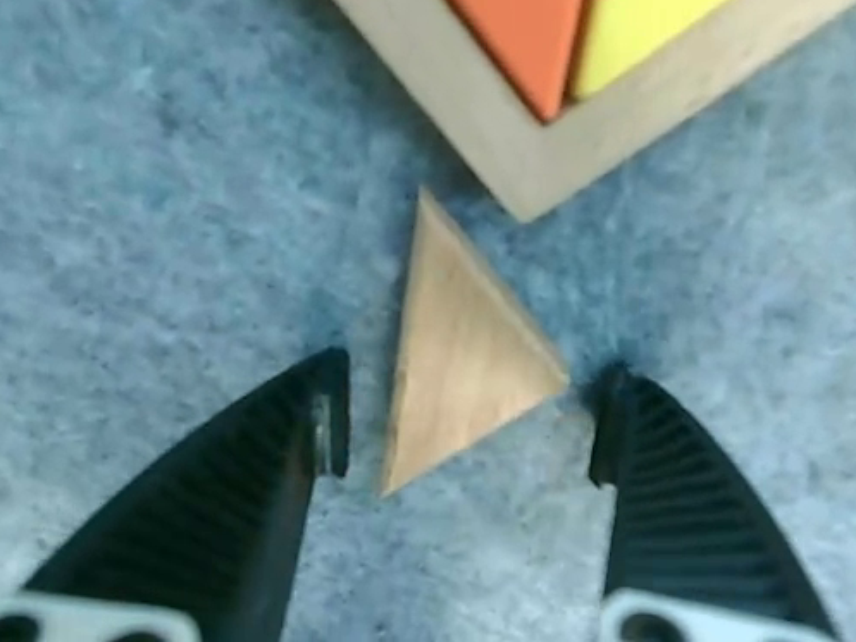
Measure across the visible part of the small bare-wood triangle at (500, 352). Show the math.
Physical size ≈ 2.3 cm
Edge pixels: (397, 340), (560, 360)
Apparent size = √((560 − 397)² + (360 − 340)²) = 164 px
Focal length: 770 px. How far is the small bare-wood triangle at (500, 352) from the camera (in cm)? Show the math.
Depth = focal length × physical size ÷ apparent size = 770 × 2.3 ÷ 164 = 10.8 cm
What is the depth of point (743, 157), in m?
0.10
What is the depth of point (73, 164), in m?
0.10
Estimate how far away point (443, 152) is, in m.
0.10
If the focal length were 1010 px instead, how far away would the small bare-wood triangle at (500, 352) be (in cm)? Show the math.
Depth = focal length × physical size ÷ apparent size = 1010 × 2.3 ÷ 164 = 14.2 cm
